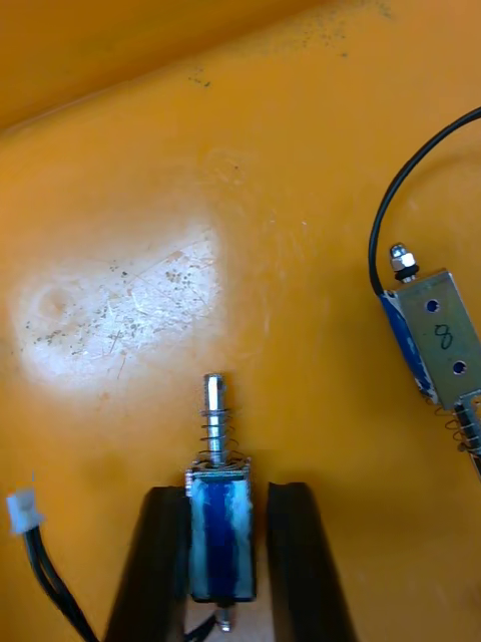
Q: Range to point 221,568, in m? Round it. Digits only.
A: 0.09
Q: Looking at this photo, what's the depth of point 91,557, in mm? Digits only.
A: 109
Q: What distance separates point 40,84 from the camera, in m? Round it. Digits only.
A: 0.11
